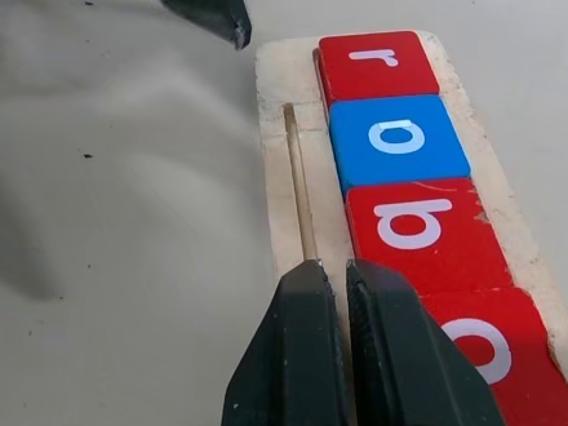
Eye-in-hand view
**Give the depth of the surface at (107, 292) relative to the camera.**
11.8 cm or so.

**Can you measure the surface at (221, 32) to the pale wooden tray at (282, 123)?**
Roughly 3.3 cm in a straight line.

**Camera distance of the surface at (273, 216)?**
It's 12.4 cm away.

